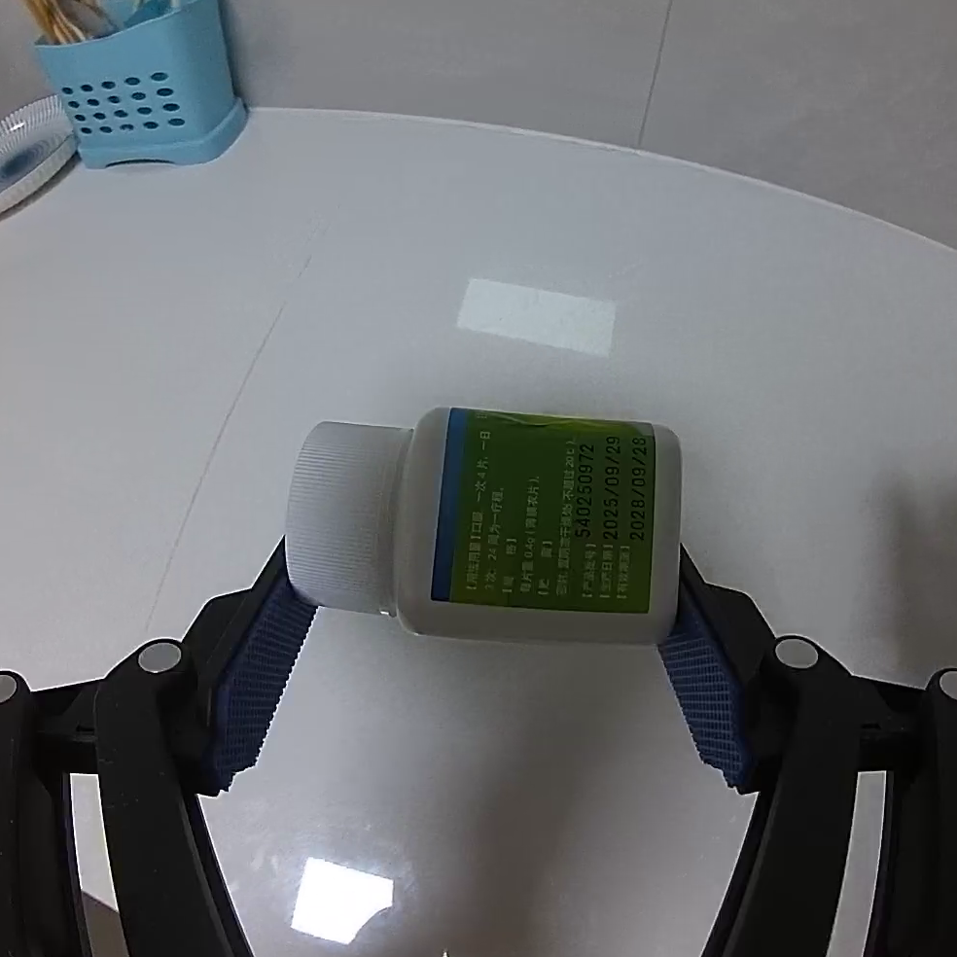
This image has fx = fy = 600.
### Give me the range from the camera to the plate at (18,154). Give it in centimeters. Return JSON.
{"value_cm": 43.2}

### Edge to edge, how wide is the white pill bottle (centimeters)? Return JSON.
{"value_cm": 3.8}

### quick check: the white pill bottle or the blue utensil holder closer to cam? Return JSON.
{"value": "white pill bottle"}

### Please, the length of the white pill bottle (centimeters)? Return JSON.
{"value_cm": 6.7}

